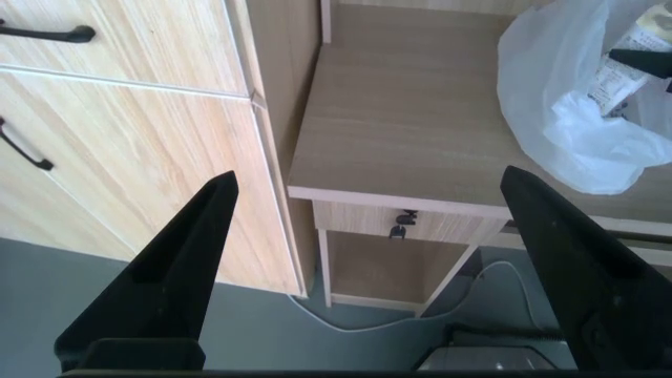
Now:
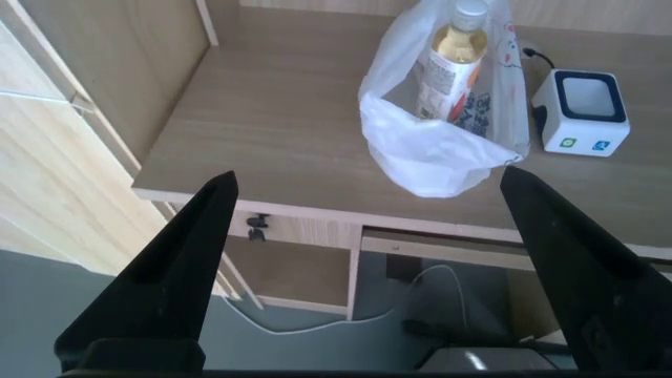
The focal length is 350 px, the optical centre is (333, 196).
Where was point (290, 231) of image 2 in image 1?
[425, 228]
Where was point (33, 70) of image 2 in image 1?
[230, 68]
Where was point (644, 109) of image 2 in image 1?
out of view
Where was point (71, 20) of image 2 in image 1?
[263, 17]
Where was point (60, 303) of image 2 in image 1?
hidden
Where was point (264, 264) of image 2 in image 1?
[334, 262]
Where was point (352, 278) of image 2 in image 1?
[449, 275]
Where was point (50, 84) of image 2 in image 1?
[241, 82]
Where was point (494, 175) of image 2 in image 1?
[641, 172]
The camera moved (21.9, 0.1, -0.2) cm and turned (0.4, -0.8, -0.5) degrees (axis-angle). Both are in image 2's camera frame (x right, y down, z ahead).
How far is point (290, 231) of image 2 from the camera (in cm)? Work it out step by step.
Match in image 1: (425, 228)
Lens distortion: small
With the camera's turn undone = (425, 228) rotated by (-0.4, 0.8, 0.5) degrees = (430, 231)
Parallax in x = 430 − 290 = 140 px
Pixels from centre = 430 − 333 = 97 px
Depth = (focal length × move right − pixels from centre × move ahead) / parallax = (350 × 21.9 − 97 × (-0.2)) / 140 = (7665 − (-19.4)) / 140 = 7684.4 / 140 = 54.9 cm
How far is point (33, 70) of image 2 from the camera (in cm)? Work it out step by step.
Match in image 1: (230, 68)
Lens distortion: small
With the camera's turn undone = (230, 68) rotated by (-0.4, 0.8, 0.5) degrees = (237, 70)
Parallax in x = 237 − 33 = 204 px
Pixels from centre = 237 − 333 = -96 px
Depth = (focal length × move right − pixels from centre × move ahead) / parallax = (350 × 21.9 − (-96) × (-0.2)) / 204 = (7665 − 19.2) / 204 = 7645.8 / 204 = 37.5 cm
